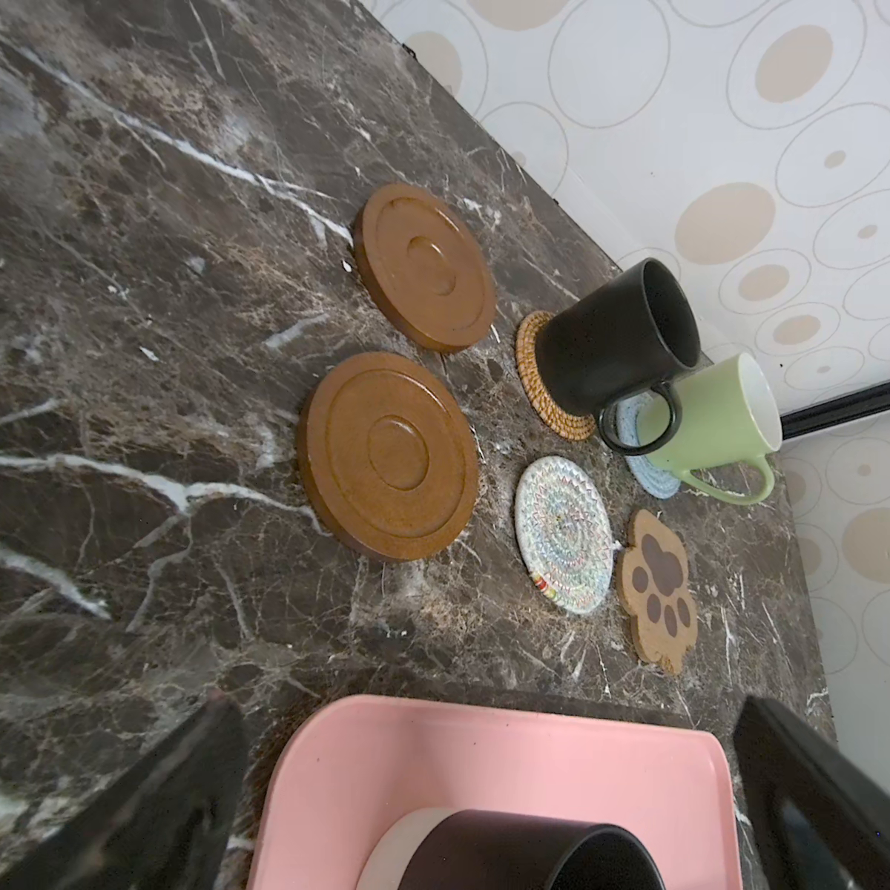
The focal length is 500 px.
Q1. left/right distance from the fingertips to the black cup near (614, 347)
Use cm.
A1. 9.0 cm to the right.

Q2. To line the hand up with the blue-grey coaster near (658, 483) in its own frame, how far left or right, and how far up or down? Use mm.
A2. 165 mm to the right; 157 mm down.

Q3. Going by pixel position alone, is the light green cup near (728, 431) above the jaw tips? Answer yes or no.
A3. Yes.

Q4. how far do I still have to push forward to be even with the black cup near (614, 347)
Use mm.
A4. 277 mm.

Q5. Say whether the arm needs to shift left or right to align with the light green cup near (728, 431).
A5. Right.

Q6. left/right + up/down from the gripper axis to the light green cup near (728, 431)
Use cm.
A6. 19.9 cm to the right; 8.5 cm down.

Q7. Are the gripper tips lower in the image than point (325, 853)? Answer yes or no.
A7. No.

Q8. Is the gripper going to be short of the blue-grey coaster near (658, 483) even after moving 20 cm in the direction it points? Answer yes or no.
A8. Yes.

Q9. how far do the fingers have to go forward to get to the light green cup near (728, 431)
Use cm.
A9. 30.6 cm.

